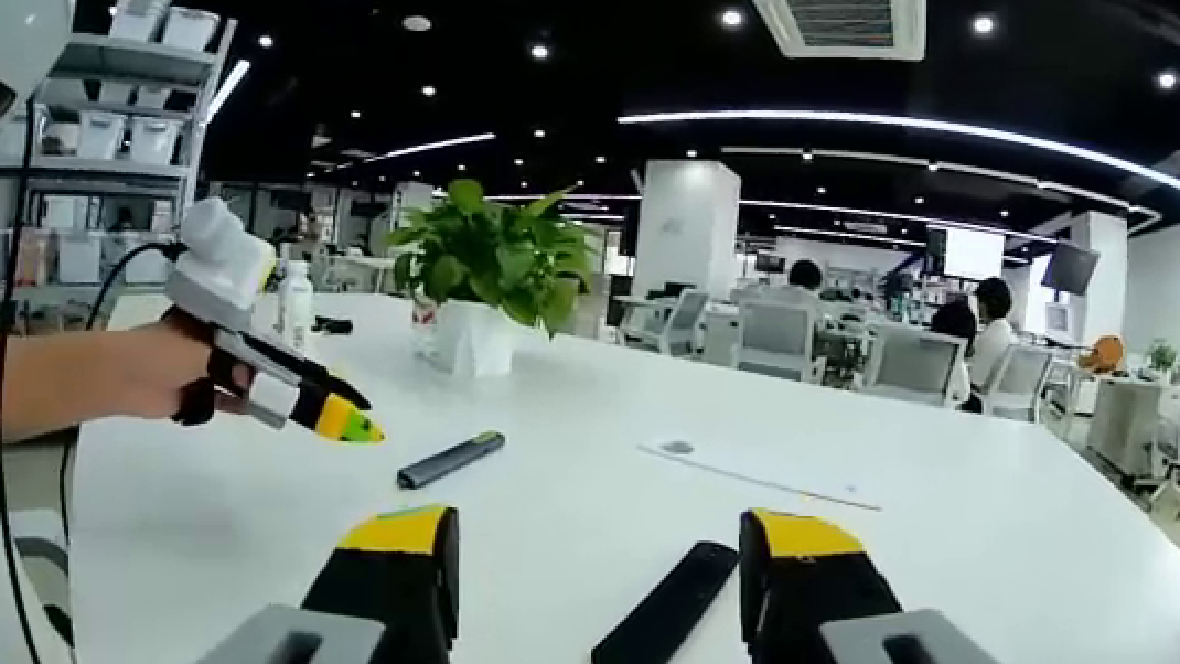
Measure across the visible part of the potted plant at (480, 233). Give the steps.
True span ≈ 25.3 cm
Opposite edges: (456, 182), (524, 326)
Span in pixels = √((524 − 456)² + (326 − 182)²) = 159 px
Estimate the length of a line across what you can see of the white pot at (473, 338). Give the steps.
True span ≈ 14.4 cm
Opposite edges: (433, 335), (514, 346)
Span in pixels = √((514 − 433)² + (346 − 335)²) = 82 px
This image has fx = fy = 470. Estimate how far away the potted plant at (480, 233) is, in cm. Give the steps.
Depth = focal length × true span / span in pixels = 470 × 25.3 / 159 = 74.8 cm
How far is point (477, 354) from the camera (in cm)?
75.7
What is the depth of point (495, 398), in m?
0.666
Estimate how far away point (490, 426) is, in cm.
54.4
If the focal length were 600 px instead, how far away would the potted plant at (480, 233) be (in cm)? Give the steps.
Depth = focal length × true span / span in pixels = 600 × 25.3 / 159 = 95.5 cm
